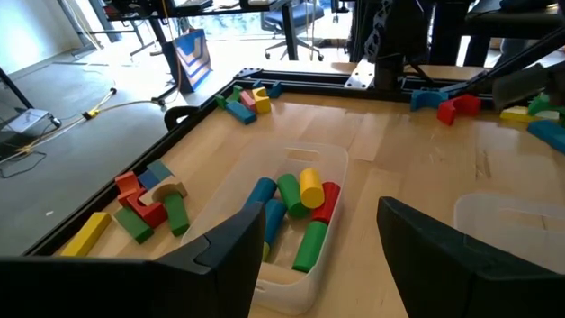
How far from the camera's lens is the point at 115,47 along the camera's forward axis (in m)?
4.180

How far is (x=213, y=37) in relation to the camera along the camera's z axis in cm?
363.2

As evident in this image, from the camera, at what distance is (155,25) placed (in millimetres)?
2664

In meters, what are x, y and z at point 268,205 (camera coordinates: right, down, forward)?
(-0.018, 0.061, 0.380)

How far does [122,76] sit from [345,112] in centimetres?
382.5

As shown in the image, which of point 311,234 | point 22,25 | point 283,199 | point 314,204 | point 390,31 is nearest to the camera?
point 311,234

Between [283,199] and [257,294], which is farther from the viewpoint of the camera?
[283,199]

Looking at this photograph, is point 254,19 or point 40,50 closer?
point 254,19

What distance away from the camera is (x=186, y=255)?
62 mm

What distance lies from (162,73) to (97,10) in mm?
1385

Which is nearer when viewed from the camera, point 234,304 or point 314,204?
point 234,304

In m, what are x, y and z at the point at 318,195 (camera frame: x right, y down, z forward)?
(0.044, 0.045, 0.360)

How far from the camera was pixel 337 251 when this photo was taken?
1.143 feet

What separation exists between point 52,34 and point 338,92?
5.249 metres

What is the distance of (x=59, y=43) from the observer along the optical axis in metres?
4.315

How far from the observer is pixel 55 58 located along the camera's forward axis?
4536mm

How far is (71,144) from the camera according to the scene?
8.332 feet

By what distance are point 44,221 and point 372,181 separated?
7.125ft

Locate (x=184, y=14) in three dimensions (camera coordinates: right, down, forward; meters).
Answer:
(-0.702, -1.036, 2.100)

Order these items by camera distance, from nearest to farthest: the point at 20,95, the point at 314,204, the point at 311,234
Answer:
the point at 311,234, the point at 314,204, the point at 20,95

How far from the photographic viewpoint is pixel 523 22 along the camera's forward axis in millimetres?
665

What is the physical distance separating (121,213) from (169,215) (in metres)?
0.084

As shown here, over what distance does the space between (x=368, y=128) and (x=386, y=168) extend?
0.364 ft
